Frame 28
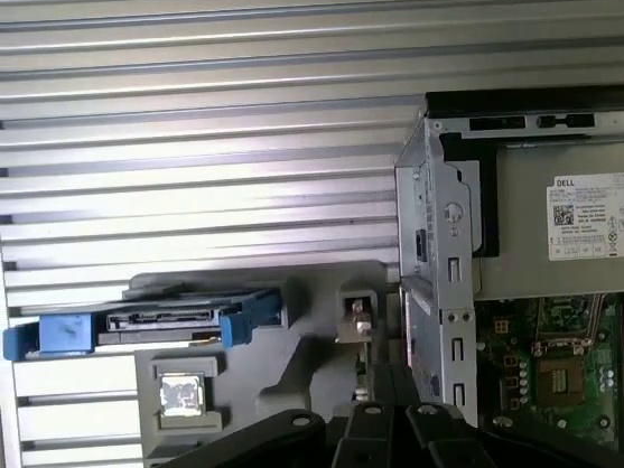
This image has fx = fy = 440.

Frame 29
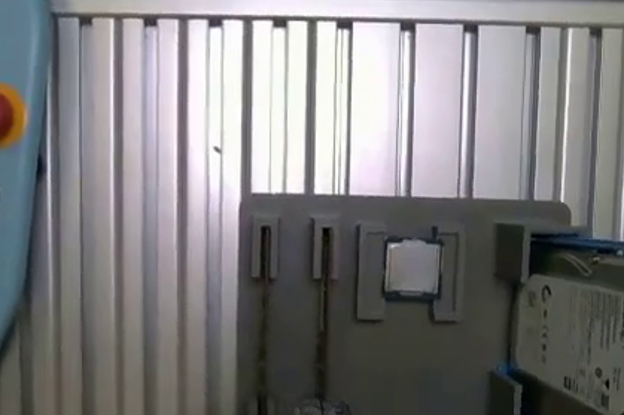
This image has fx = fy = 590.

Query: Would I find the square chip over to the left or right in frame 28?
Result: left
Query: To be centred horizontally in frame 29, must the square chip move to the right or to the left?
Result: left
